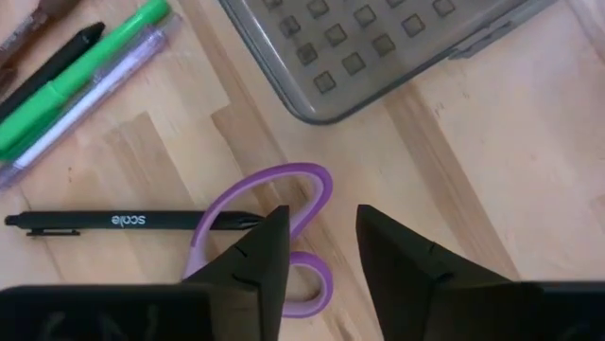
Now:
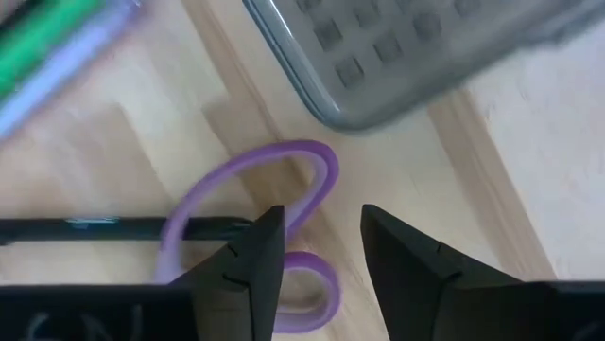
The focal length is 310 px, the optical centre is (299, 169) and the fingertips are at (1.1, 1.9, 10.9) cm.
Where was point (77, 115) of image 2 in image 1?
[114, 122]
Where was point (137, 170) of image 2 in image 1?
[162, 169]
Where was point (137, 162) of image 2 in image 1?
[162, 162]
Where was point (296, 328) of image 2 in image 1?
[297, 314]
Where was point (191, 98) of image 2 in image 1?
[202, 107]
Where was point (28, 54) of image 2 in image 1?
[82, 78]
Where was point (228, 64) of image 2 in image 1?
[231, 81]
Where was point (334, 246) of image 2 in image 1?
[328, 245]
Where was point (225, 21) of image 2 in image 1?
[228, 49]
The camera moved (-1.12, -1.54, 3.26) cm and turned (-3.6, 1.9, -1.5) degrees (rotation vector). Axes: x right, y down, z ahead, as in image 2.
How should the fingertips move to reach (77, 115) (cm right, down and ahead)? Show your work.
Match in image 1: (114, 122)
Lens distortion: small
With the camera's turn undone = (114, 122) rotated by (3.6, -1.9, 1.5) degrees = (99, 95)
Disparity in x = 99 - 77 = 22 px
Pixels from centre = 99 - 299 = -200 px
Depth = (focal length * move right - pixels from centre * move ahead) / disparity = (310 * (-1.12) - (-200) * 3.26) / 22 = (-347.2 - (-652)) / 22 = 304.8 / 22 = 13.9 cm
Right of the camera: about -10.1 cm
Down from the camera: about -2.5 cm
From the fingertips = (right, down, depth) - fingertips = (-10.1, -2.5, 13.9) - (1.1, 1.9, 10.9) = (-11.2, -4.4, 3.0) cm
Between the fingers? no
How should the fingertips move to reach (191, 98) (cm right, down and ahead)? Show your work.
Match in image 1: (202, 107)
Lens distortion: small
With the camera's turn undone = (202, 107) rotated by (3.6, -1.9, 1.5) degrees = (191, 83)
Disparity in y = 83 - 98 = -15 px
Pixels from centre = 83 - 169 = -86 px
Depth = (focal length * move down - pixels from centre * move ahead) / disparity = (310 * (-1.54) - (-86) * 3.26) / (-15) = (-477.4 - (-280.36)) / (-15) = -197.04 / (-15) = 13.1 cm
Right of the camera = (x - centre x) * depth / focal length = (191 - 299) * 13.1 / 310 = -4.6 cm
Down from the camera = (y - centre y) * depth / focal length = (98 - 169) * 13.1 / 310 = -3.0 cm
From the fingertips = (right, down, depth) - fingertips = (-4.6, -3.0, 13.1) - (1.1, 1.9, 10.9) = (-5.7, -4.9, 2.2) cm
Between the fingers? no
